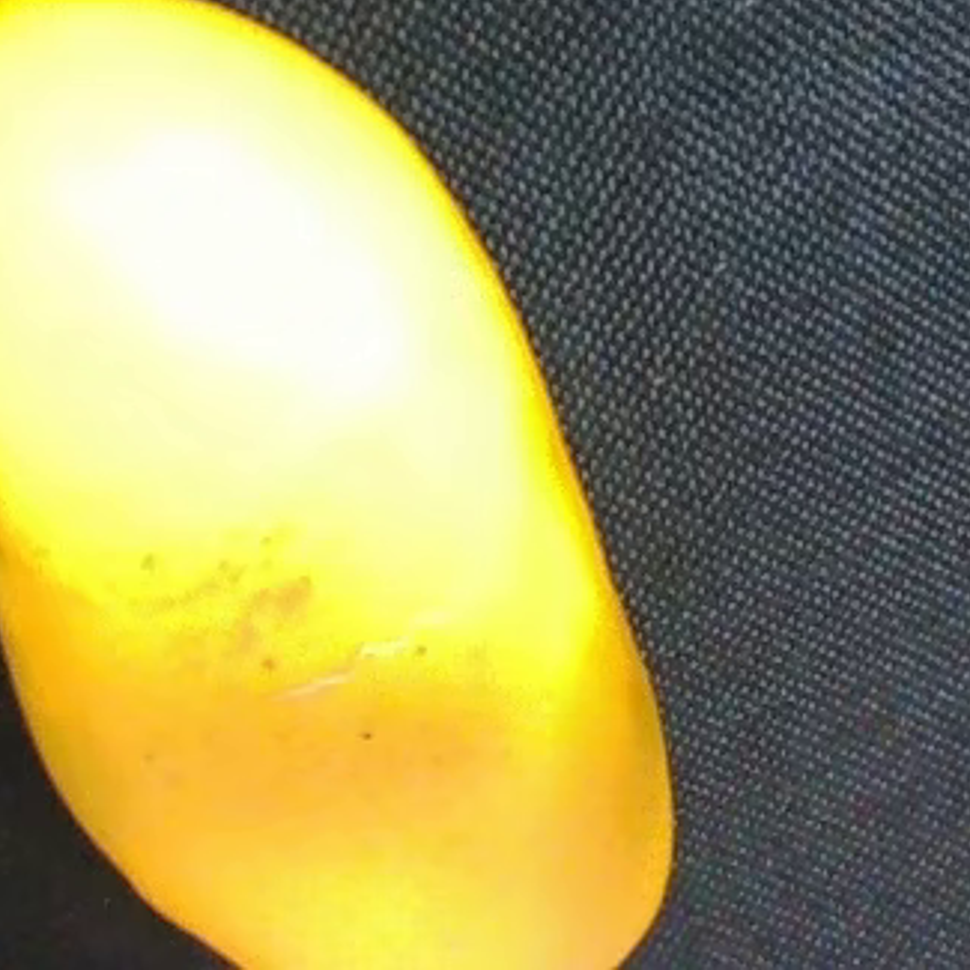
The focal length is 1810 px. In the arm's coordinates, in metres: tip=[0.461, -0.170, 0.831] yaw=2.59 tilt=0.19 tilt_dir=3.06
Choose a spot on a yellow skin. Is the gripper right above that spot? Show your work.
Yellow skin: pixel (189, 326)
Where the gripper would land: (208, 472)
Error right in the image ≈ -0.002 m
Error up in the image ≈ 0.012 m
Image right, in the arm's axes = (cos(yaw), sin(yaw)) = (cos(2.59), sin(2.59)) = (-0.852, 0.524)
Image up, in the arm's axes = (-sin(yaw), cos(yaw)) = (-0.524, -0.852)
Move = error right × image right + error up × image up = -0.002 × (-0.852, 0.524) + 0.012 × (-0.524, -0.852) = (-0.005, -0.011) m
New position = tip + move = (0.461, -0.170) + (-0.005, -0.011) = (0.456, -0.181) m
Length of the move = √((-0.005)² + (-0.011)²) = 0.012 m
Lined up (within 0.02 m)? 0.012 < 0.02, so yes
